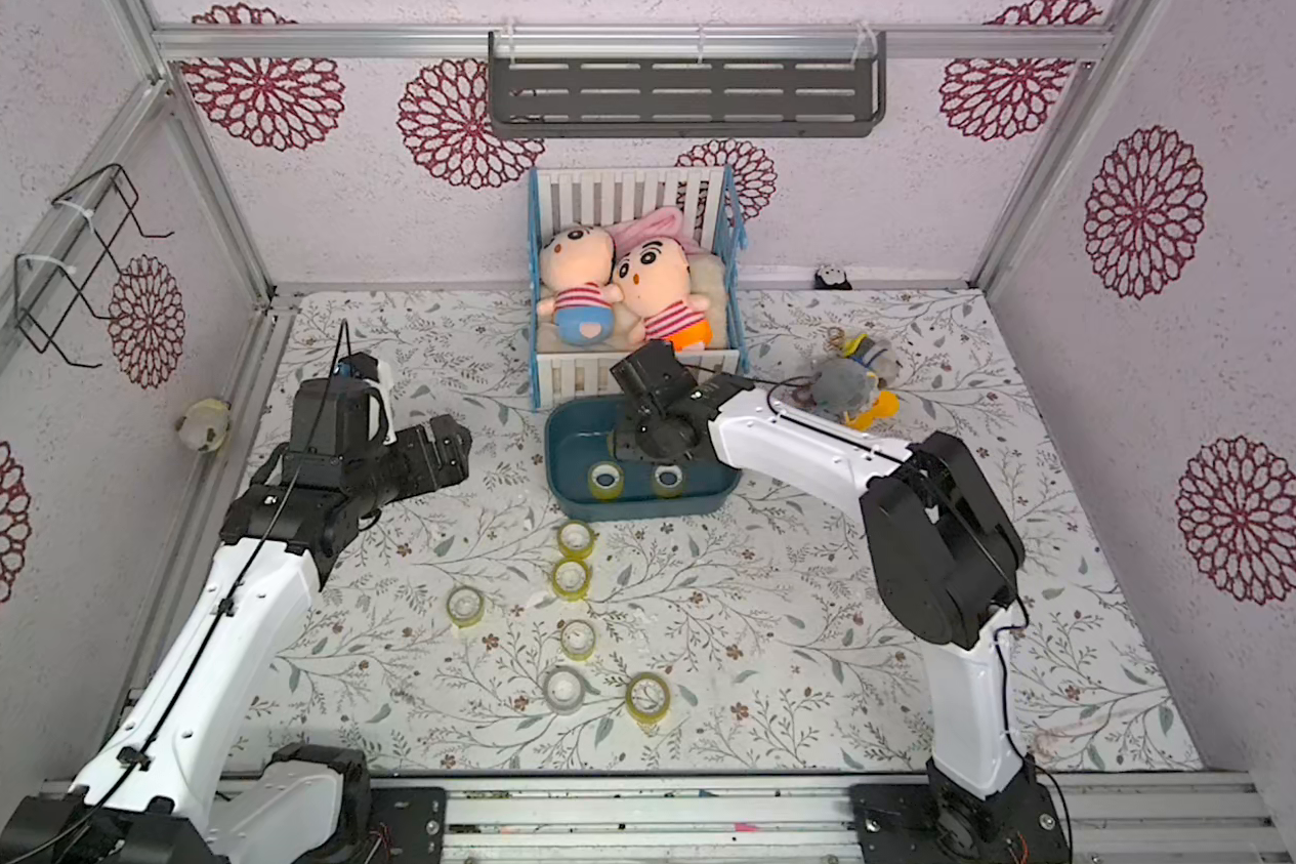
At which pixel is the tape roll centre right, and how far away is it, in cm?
(604, 480), 100.4 cm
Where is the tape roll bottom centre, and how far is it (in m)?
(648, 695), 0.839 m
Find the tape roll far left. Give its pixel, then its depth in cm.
(464, 605), 90.5 cm
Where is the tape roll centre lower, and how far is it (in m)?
(579, 635), 0.880 m
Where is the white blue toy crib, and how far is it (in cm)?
(708, 198), 114.4 cm
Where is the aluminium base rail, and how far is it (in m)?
(637, 834), 0.765 m
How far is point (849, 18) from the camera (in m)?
0.952
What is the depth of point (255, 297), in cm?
125.8
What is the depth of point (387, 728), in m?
0.824
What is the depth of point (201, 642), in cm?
47.4
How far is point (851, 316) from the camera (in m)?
1.209
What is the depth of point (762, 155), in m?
1.117
